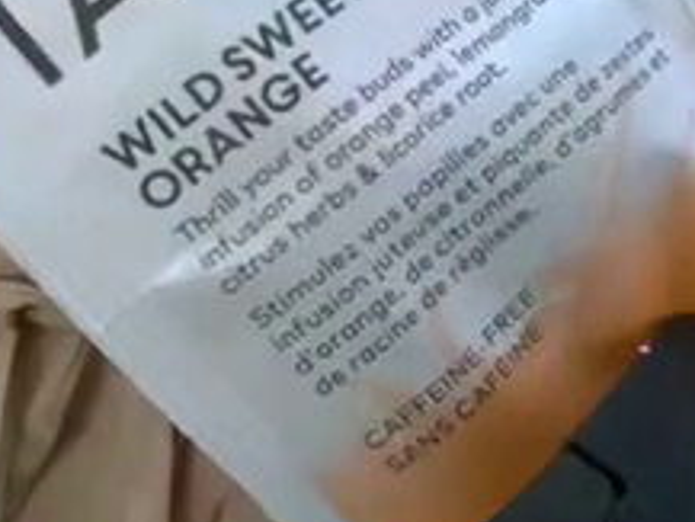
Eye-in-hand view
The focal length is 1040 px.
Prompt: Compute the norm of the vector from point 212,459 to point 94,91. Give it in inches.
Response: 1.5

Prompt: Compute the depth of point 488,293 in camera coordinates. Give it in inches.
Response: 3.8

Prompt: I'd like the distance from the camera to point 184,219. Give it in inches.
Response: 3.7

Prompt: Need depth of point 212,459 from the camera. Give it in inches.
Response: 4.2

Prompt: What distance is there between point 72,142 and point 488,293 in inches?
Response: 1.5

